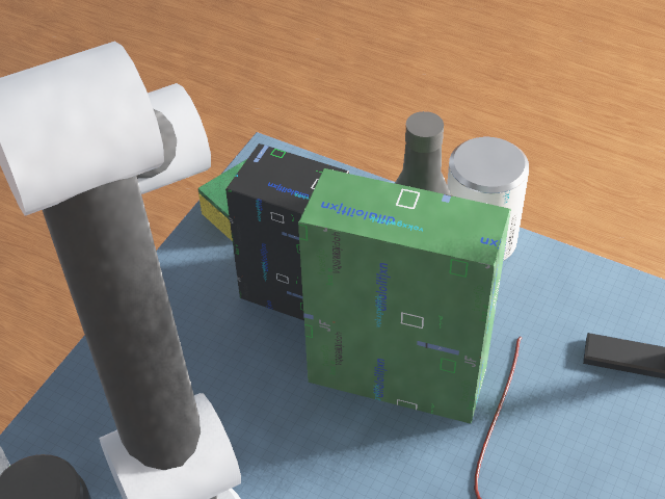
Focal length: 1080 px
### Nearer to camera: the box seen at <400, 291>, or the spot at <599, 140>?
box seen at <400, 291>

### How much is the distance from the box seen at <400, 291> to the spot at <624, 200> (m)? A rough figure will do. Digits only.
1.5

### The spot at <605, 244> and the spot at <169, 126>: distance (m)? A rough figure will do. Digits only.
1.5

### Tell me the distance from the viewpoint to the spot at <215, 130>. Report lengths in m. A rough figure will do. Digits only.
2.3

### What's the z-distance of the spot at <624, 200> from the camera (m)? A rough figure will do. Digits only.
2.2

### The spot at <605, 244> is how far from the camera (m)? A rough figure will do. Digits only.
2.1

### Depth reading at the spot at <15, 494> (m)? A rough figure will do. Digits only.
0.8

